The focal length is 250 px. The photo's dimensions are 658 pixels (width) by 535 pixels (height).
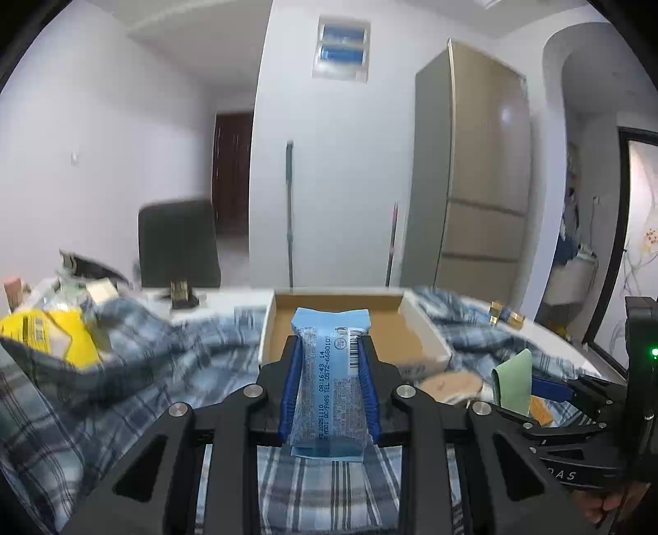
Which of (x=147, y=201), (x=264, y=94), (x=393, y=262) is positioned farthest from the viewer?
(x=147, y=201)

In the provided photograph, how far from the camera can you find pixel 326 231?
148.8cm

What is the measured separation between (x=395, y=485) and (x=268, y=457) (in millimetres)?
120

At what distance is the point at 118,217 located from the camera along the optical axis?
1532mm

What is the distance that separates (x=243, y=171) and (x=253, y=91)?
1373mm

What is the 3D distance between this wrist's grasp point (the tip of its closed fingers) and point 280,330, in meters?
0.274

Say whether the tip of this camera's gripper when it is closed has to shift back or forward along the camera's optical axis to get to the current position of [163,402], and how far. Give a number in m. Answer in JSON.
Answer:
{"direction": "forward", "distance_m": 0.072}

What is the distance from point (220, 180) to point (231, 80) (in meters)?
1.660

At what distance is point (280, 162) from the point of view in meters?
1.327

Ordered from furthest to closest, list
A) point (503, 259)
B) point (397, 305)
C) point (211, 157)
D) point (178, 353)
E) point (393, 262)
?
1. point (211, 157)
2. point (393, 262)
3. point (503, 259)
4. point (397, 305)
5. point (178, 353)

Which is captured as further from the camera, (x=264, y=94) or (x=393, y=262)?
(x=393, y=262)

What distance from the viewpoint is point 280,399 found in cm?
7.4

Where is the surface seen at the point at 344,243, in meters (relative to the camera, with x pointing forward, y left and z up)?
(1.521, -0.097, 0.211)

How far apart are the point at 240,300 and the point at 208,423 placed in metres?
0.457

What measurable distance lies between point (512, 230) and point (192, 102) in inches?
145.63

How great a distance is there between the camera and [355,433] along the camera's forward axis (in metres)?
0.105

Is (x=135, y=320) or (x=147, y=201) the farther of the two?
(x=147, y=201)

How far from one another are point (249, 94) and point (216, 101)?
1.917 feet

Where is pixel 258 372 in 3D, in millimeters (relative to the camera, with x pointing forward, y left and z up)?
(303, 91, -122)

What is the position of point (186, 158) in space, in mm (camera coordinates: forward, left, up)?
(2650, 1855, 1560)

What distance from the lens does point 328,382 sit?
0.113 meters

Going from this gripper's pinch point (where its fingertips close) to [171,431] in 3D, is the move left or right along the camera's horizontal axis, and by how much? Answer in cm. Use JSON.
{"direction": "left", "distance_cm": 4.4}

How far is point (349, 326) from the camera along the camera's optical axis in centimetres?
12.3

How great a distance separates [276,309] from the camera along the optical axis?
0.439 metres

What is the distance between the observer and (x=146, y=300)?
1.160 feet

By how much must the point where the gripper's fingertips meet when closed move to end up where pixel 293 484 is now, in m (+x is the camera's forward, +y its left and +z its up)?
(0.031, 0.030, -0.142)

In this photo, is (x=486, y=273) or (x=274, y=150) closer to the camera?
(x=486, y=273)
